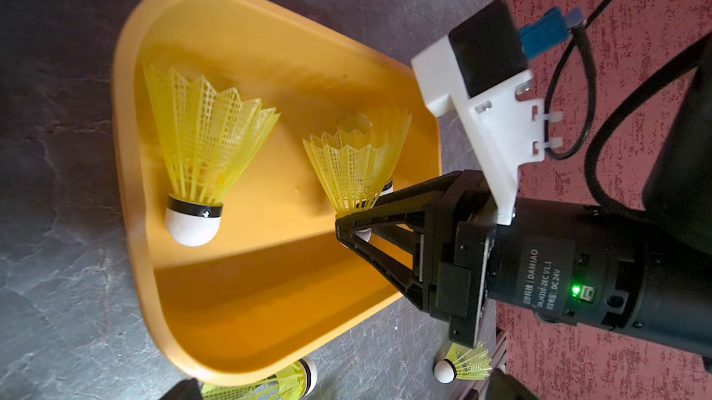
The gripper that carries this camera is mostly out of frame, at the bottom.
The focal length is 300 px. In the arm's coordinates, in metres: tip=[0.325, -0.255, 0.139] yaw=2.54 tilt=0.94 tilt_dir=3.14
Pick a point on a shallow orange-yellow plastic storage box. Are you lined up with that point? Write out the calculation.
Shallow orange-yellow plastic storage box: pixel (246, 299)
Spot straight below the gripper: (187, 314)
Error right in the image ≈ 0.036 m
Error up in the image ≈ 0.003 m
Image right, in the arm's axes = (cos(yaw), sin(yaw)) = (cos(2.54), sin(2.54)) = (-0.824, 0.566)
Image up, in the arm's axes = (-sin(yaw), cos(yaw)) = (-0.566, -0.824)
Move = error right · image right + error up · image up = 0.036 · (-0.824, 0.566) + 0.003 · (-0.566, -0.824) = (-0.031, 0.018) m
Goal = tip + move = (0.325, -0.255) + (-0.031, 0.018) = (0.294, -0.237) m
Distance to move = √((-0.031)² + 0.018²) = 0.036 m
Lined up (within 0.02 m)? 0.036 ≥ 0.02, so no
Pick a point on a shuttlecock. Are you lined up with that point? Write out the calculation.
Shuttlecock: pixel (466, 364)
Spot straight below the gripper: (187, 314)
Error right in the image ≈ 0.361 m
Error up in the image ≈ -0.137 m
Image right, in the arm's axes = (cos(yaw), sin(yaw)) = (cos(2.54), sin(2.54)) = (-0.824, 0.566)
Image up, in the arm's axes = (-sin(yaw), cos(yaw)) = (-0.566, -0.824)
Move = error right · image right + error up · image up = 0.361 · (-0.824, 0.566) + (-0.137) · (-0.566, -0.824) = (-0.220, 0.317) m
Goal = tip + move = (0.325, -0.255) + (-0.220, 0.317) = (0.105, 0.062) m
Distance to move = √((-0.220)² + 0.317²) = 0.386 m
Lined up (within 0.02 m)? 0.386 ≥ 0.02, so no
